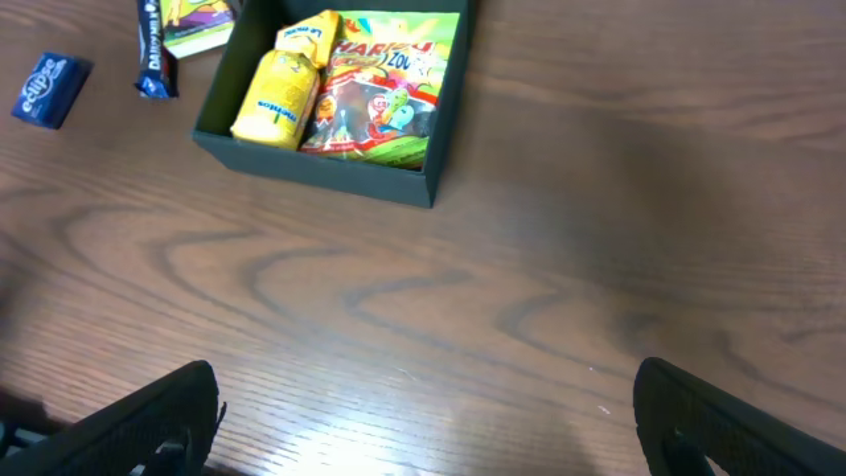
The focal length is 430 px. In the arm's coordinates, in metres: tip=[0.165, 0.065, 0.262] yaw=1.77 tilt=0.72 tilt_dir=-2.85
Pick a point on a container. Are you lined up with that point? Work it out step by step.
Container: pixel (319, 169)
Where the gripper would land if it went straight down: (446, 371)
Gap right in the picture ≈ -0.104 m
Gap up in the picture ≈ 0.163 m
Picture right, in the arm's axes = (cos(yaw), sin(yaw)) = (cos(1.77), sin(1.77)) = (-0.198, 0.980)
Picture up, in the arm's axes = (-sin(yaw), cos(yaw)) = (-0.980, -0.198)
Move = gap right × picture right + gap up × picture up = -0.104 × (-0.198, 0.980) + 0.163 × (-0.980, -0.198) = (-0.139, -0.134) m
Goal = tip + move = (0.165, 0.065) + (-0.139, -0.134) = (0.026, -0.069) m
Distance to move = √((-0.139)² + (-0.134)²) = 0.193 m
Lined up (within 0.02 m)? 0.193 ≥ 0.02, so no
